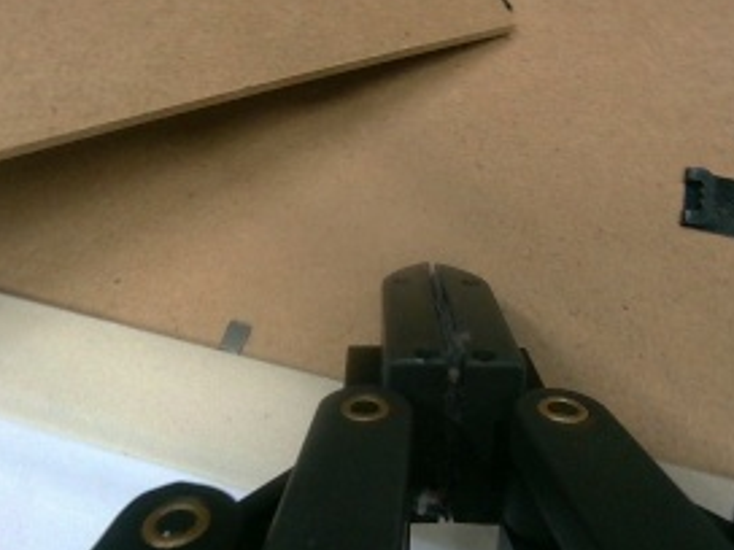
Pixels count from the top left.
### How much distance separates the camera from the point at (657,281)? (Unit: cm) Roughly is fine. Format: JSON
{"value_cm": 13}

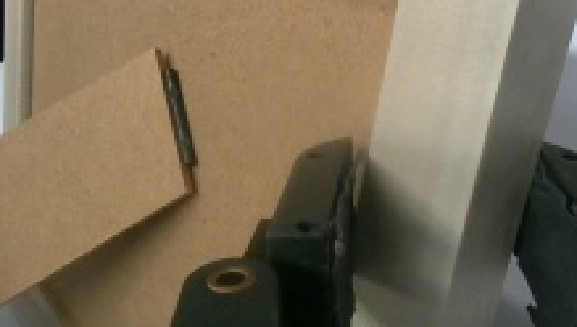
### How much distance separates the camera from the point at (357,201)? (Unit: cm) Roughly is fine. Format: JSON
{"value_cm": 9}

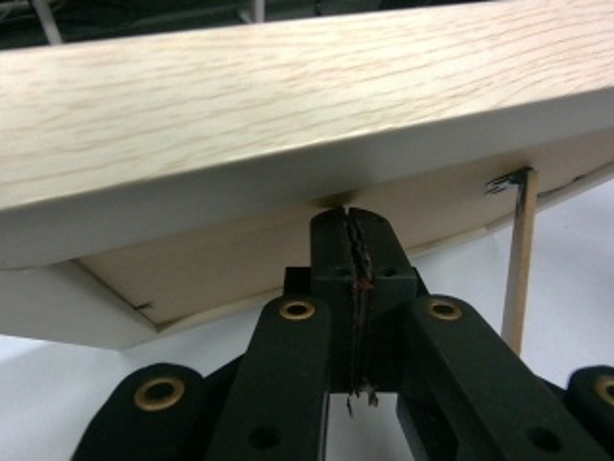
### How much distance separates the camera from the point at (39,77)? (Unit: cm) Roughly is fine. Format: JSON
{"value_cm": 7}

